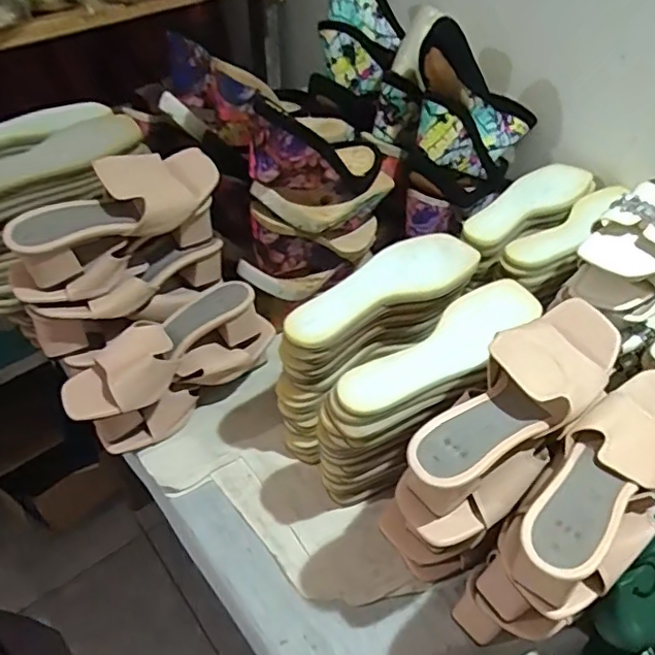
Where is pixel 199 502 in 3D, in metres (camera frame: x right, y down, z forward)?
(-0.145, 0.200, 0.667)

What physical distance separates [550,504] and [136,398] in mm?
430

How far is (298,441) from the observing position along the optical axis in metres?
0.69

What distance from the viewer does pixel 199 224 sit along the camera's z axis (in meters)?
0.72

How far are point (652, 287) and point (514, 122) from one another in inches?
13.06

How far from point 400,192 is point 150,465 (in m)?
0.51

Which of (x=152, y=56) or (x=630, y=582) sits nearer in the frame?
(x=630, y=582)

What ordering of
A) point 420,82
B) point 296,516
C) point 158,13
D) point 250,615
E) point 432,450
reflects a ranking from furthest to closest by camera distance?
point 158,13
point 420,82
point 296,516
point 250,615
point 432,450

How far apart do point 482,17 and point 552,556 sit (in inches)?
30.07

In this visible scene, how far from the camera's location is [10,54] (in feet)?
2.65

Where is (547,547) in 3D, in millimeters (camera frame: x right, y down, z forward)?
(154, 154, 395)

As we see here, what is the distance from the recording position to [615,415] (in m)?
0.47

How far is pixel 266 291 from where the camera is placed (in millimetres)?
754

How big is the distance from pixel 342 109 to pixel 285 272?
0.30 metres

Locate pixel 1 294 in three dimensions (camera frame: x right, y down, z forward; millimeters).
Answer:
(-398, -39, 738)

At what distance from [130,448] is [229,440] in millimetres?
115

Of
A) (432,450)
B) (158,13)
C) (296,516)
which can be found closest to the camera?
(432,450)

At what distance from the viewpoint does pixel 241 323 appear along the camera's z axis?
2.309ft

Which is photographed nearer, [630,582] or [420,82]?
[630,582]

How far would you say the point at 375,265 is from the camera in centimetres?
64.5

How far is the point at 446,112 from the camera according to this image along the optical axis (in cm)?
74.7

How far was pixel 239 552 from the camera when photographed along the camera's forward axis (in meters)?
0.62
